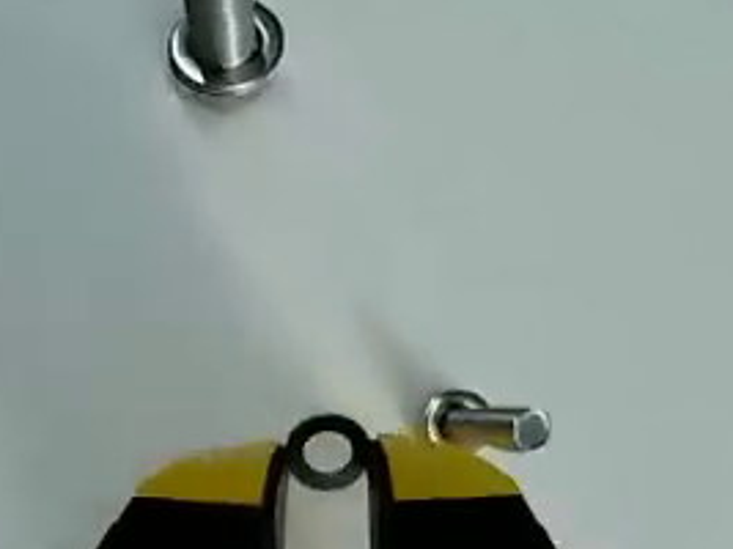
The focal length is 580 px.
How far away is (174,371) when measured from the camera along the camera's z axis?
16.1 cm

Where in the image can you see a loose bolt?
(490, 424)

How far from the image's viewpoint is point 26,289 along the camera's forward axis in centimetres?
15.8

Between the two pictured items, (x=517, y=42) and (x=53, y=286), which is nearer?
(x=53, y=286)

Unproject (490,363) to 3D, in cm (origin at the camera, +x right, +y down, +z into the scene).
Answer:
(3.8, 2.8, 17.6)

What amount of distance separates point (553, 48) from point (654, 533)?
0.18m

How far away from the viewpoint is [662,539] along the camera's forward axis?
0.17m

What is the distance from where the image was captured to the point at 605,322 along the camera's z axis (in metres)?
0.18

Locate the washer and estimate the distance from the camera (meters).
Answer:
(328,454), 0.162 meters

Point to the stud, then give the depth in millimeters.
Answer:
(220, 4), 135 millimeters

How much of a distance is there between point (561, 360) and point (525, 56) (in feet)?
0.36

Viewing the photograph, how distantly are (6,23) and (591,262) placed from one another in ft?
0.76

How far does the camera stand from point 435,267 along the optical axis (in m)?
0.18

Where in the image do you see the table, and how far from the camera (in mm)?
(706,26), 224 mm

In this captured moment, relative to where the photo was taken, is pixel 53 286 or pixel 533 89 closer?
pixel 53 286

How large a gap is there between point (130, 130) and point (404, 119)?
0.09 meters

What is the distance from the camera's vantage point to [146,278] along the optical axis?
0.17 meters

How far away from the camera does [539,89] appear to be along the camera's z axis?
19.9 cm

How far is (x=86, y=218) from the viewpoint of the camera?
6.53 inches

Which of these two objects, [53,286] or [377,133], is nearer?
[53,286]

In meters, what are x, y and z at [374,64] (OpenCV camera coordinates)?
(0.004, -0.072, 0.191)
